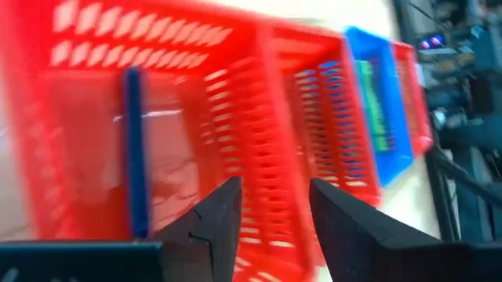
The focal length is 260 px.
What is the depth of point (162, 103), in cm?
15.4
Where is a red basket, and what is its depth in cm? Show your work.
Pixel: (420, 135)
Opposite edges: (402, 43), (424, 153)
Size in the image = sqrt((424 - 402)^2 + (153 - 43)^2) = 112 px
Real size ≈ 15.6 cm
Depth = focal length * real size / size in the image = 260 * 15.6 / 112 = 36.2 cm
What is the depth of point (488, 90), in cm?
47.1
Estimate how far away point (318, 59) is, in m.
0.232
